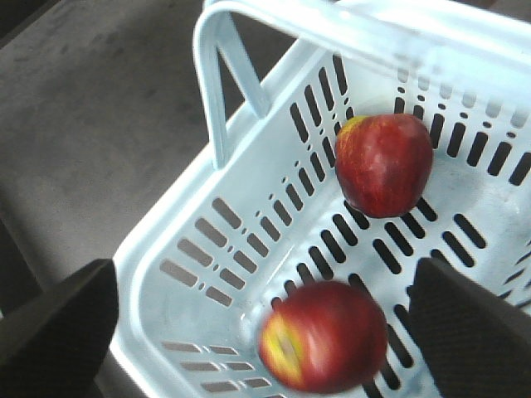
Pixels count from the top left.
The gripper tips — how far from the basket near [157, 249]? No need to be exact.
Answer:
My estimate: 15 cm.
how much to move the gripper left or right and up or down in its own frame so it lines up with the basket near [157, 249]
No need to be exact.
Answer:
Move the gripper 7 cm left and 5 cm down.
